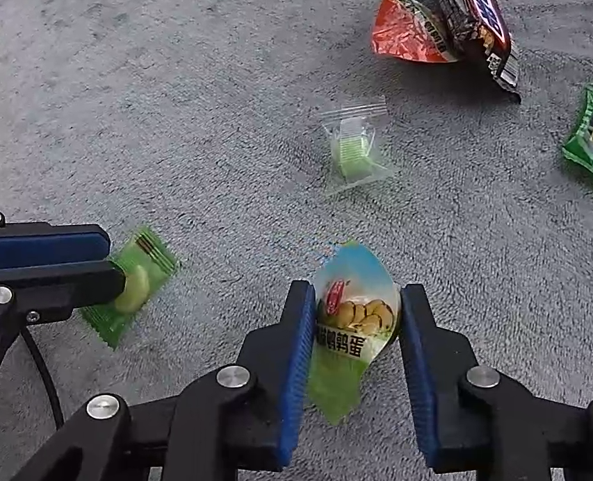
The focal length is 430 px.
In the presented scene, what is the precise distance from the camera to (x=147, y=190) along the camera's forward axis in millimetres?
172

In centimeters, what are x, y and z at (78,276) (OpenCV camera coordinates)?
(-7.4, 1.4, 13.1)

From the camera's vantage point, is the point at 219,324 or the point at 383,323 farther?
the point at 219,324

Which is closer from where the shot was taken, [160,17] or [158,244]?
[158,244]

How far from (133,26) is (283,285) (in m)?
0.178

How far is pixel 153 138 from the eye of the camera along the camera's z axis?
7.12 inches

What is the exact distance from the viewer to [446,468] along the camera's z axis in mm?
68

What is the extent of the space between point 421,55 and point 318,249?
82mm

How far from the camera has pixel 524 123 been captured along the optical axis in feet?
0.477

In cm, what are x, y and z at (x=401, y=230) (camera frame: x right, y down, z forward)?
(3.6, -0.3, 14.4)

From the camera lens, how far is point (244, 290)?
0.490 feet

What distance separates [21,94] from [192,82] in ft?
0.432

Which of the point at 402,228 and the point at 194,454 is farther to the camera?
the point at 402,228

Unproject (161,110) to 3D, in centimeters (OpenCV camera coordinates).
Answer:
(-6.4, -5.8, 18.5)

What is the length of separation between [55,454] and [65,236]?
0.101 m

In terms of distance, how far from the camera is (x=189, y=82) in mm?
187

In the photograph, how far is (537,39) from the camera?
15.6 centimetres

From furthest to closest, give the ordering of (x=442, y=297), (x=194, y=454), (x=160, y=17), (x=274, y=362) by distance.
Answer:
(x=160, y=17), (x=442, y=297), (x=274, y=362), (x=194, y=454)

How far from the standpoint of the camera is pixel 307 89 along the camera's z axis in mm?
171

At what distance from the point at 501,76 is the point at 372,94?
0.176 feet

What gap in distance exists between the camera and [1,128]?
0.214 m

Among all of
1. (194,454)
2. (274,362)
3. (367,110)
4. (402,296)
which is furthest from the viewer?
(367,110)
